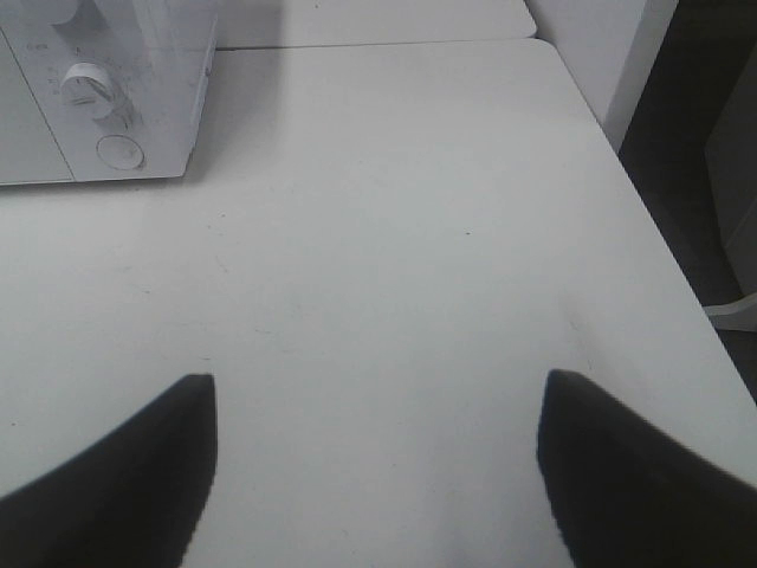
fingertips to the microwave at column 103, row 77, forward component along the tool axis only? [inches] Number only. 13.9
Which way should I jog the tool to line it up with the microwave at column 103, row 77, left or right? left
